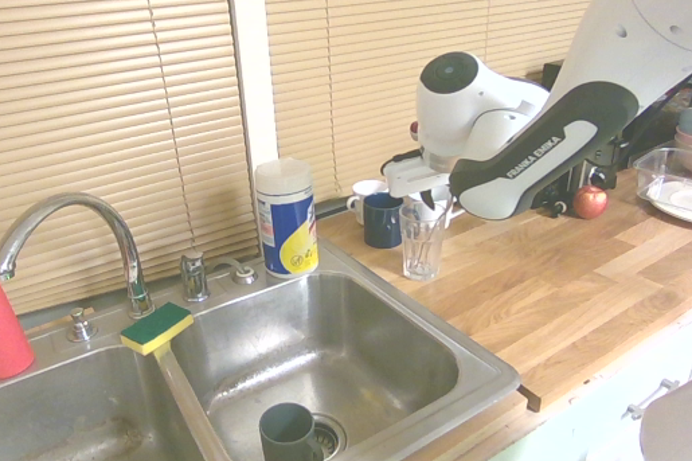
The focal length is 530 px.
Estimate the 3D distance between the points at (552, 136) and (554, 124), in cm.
1.4
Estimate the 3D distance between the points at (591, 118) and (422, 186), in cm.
36.8
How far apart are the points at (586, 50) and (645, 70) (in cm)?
5.1
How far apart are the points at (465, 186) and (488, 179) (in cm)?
3.4
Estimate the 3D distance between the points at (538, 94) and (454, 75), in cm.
10.3
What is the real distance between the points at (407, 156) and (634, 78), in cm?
36.1
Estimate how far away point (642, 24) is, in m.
0.437
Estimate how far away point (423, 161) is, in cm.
79.6
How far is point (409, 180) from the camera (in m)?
0.833
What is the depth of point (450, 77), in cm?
64.8
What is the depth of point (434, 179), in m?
0.837
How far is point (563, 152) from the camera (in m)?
0.535
